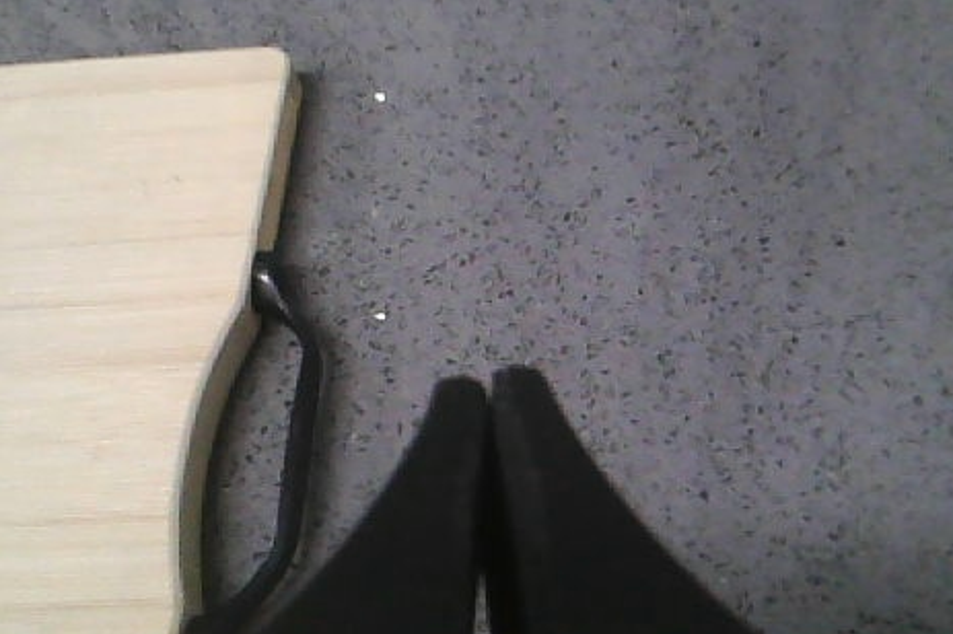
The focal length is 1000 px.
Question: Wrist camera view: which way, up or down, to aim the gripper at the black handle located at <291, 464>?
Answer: down

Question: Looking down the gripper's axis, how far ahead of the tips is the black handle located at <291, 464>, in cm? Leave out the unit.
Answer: 10.9

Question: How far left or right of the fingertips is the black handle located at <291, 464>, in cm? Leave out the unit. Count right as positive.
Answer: -5.0

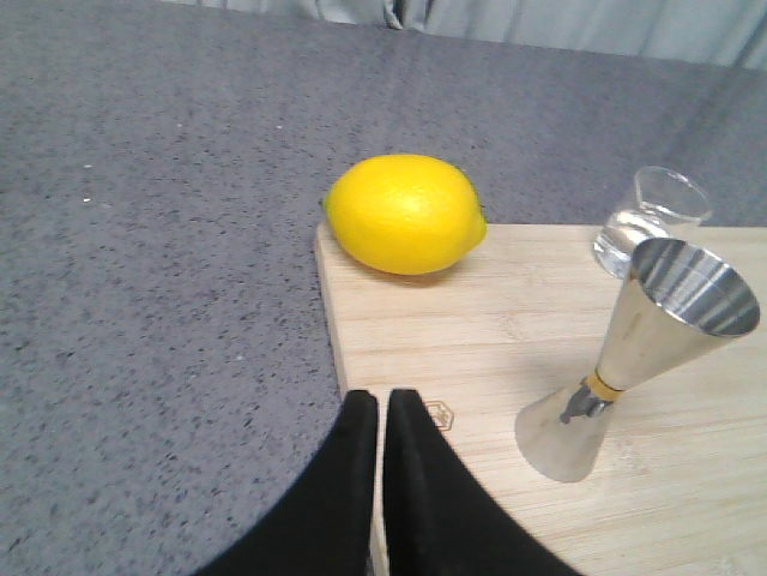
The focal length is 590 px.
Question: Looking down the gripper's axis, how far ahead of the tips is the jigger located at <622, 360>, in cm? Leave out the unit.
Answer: 9.9

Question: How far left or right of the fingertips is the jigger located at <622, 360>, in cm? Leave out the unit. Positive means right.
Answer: 9.2

